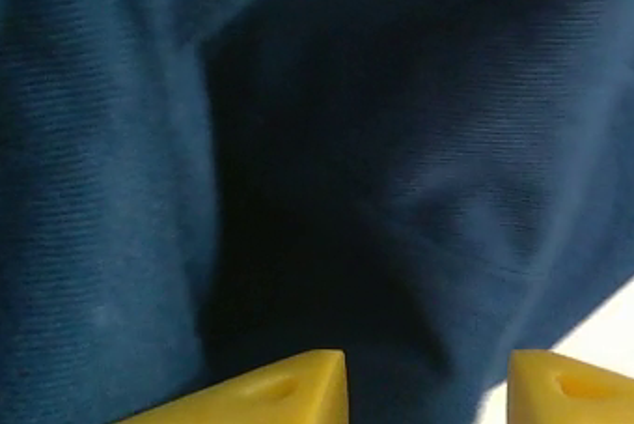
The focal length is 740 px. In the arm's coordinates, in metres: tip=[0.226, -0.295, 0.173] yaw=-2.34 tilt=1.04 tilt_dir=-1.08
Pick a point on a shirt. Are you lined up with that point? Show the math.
Shirt: pixel (396, 92)
Going straight down, the gripper lands at: (378, 405)
Error right in the picture: about -0.009 m, ignoring height (the point only appears right of the landing spot because of the viewpoint)
Error up in the picture: about 0.038 m
Picture right, in the arm's axes = (cos(yaw), sin(yaw)) = (cos(-2.34), sin(-2.34)) = (-0.696, -0.718)
Picture up, in the arm's axes = (-sin(yaw), cos(yaw)) = (0.718, -0.696)
Move = error right * picture right + error up * picture up = -0.009 * (-0.696, -0.718) + 0.038 * (0.718, -0.696) = (0.034, -0.020) m
Target = tip + move = (0.226, -0.295) + (0.034, -0.020) = (0.260, -0.315) m
Length of the move = sqrt(0.034^2 + (-0.020)^2) = 0.039 m
Lined up (within 0.02 m)? 0.039 >= 0.02, so no
